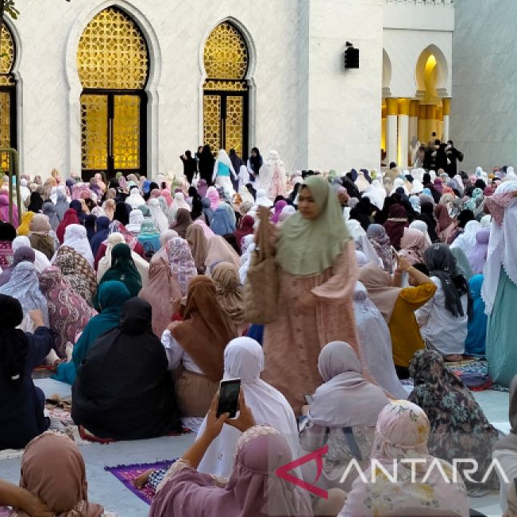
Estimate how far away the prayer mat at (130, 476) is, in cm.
425.8
